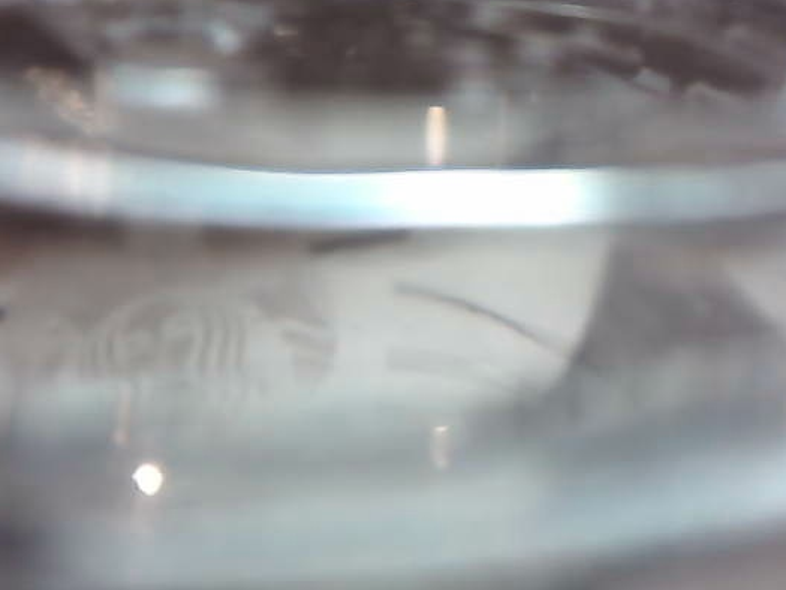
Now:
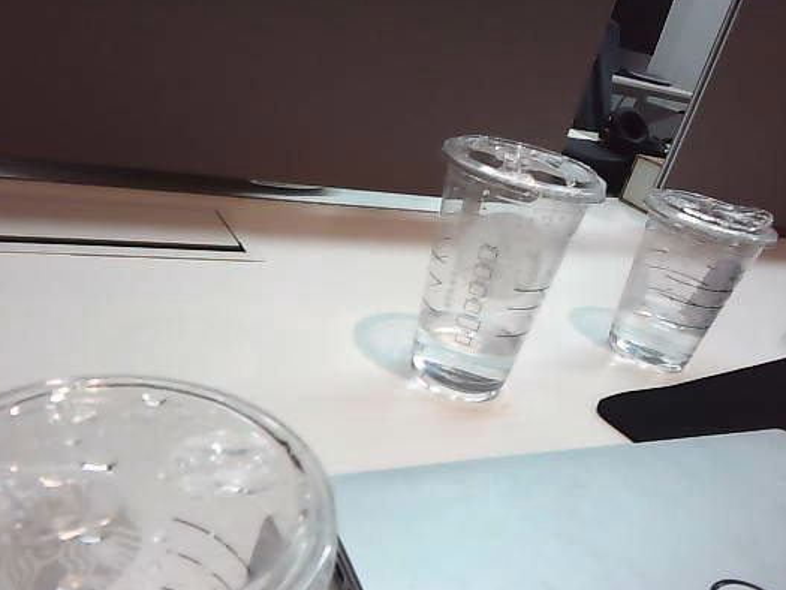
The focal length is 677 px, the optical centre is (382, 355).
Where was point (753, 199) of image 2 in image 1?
out of view
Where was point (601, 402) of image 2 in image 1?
out of view
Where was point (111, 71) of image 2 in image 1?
out of view
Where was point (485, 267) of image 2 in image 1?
out of view
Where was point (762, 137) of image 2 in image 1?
out of view
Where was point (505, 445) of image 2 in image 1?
out of view
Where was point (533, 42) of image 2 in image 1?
out of view
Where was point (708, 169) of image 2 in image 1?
out of view
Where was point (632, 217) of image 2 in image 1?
out of view
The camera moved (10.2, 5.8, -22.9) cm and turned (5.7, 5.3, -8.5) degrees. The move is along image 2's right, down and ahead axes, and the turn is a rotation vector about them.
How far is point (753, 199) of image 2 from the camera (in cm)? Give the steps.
Same point in image 1: out of view, so can't triangulate
Estimated depth ≈ 100.4 cm
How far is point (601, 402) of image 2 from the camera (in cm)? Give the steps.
Same point in image 1: out of view, so can't triangulate
Estimated depth ≈ 46.5 cm
